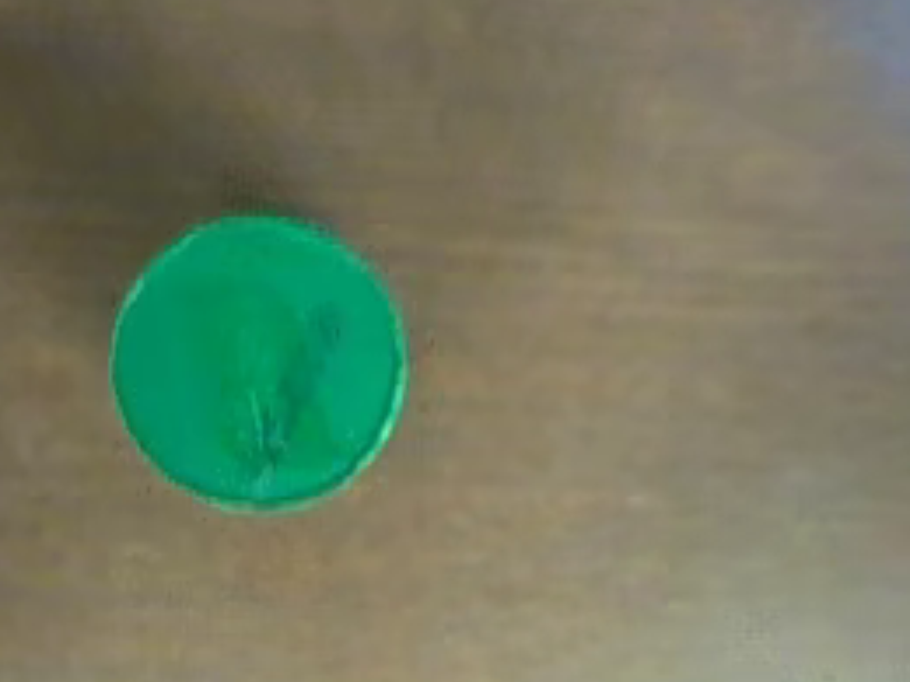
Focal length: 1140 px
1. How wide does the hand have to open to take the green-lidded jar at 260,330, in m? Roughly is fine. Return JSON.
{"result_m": 0.07}
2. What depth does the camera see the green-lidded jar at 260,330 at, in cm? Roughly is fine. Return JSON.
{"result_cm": 26}
